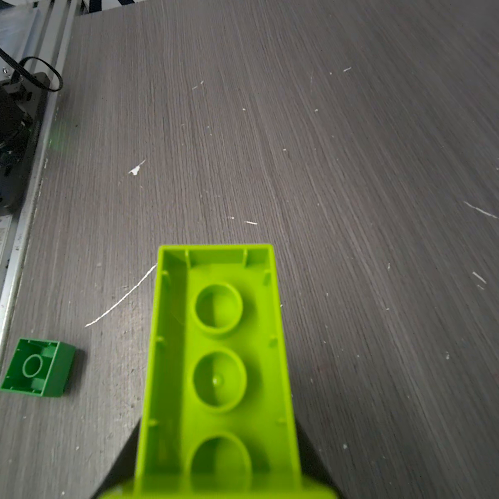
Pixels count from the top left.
### I need the width of the green toy block at (38, 371). [cm]
3.8 cm.

### At what distance from the camera does the green toy block at (38, 371) appear? [cm]
18.3 cm.

